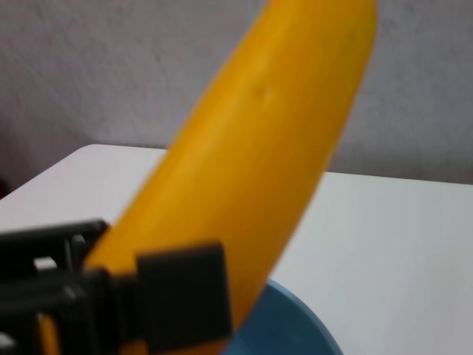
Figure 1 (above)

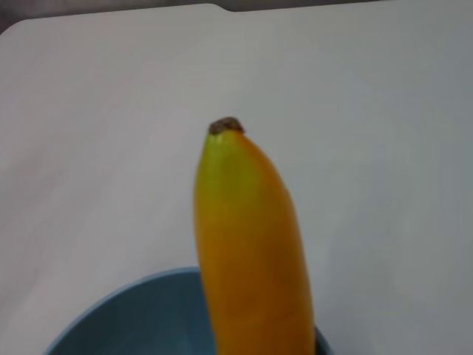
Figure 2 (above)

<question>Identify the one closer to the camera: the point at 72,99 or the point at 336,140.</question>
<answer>Pretty sure it's the point at 336,140.</answer>
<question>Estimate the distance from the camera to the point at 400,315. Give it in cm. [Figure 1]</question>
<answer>Its depth is about 37.5 centimeters.</answer>
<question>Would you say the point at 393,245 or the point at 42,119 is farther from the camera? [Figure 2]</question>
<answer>Looks like the point at 42,119.</answer>
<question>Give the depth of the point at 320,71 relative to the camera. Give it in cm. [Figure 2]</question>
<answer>40.9 centimeters.</answer>
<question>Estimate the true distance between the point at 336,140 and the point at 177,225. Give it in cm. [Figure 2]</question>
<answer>My estimate is 13.8 centimeters.</answer>
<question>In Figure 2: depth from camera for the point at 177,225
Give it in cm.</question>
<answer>34.1 centimeters from the camera.</answer>
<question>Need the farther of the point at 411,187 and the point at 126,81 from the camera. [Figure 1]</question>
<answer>I'd go with the point at 126,81.</answer>
